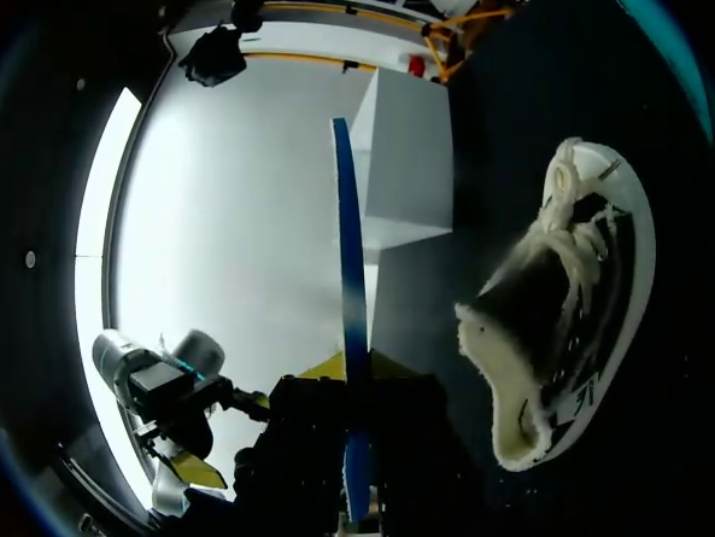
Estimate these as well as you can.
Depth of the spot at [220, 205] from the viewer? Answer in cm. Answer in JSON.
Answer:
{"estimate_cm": 143.3}
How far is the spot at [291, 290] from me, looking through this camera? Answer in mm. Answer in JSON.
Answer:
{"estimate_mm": 1552}
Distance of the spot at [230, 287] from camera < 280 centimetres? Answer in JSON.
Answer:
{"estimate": true}
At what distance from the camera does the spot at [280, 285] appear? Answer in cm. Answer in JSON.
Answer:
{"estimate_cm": 153.7}
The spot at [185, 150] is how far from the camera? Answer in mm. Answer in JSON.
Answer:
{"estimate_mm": 1350}
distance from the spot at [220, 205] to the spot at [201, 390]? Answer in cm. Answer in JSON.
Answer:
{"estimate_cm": 150.7}
